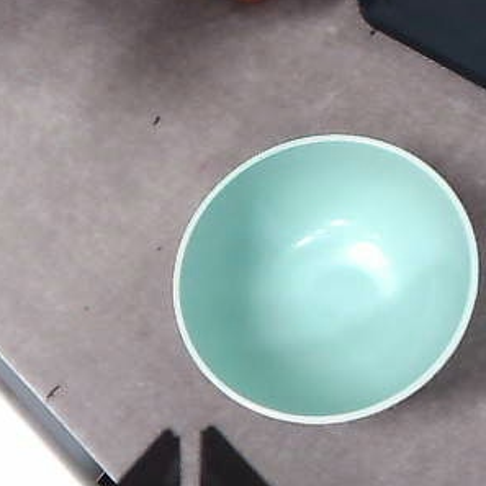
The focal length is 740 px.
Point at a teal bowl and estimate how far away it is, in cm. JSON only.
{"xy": [328, 269], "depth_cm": 34.6}
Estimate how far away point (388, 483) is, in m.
0.310
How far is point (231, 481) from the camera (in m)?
0.100
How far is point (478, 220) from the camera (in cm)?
33.3
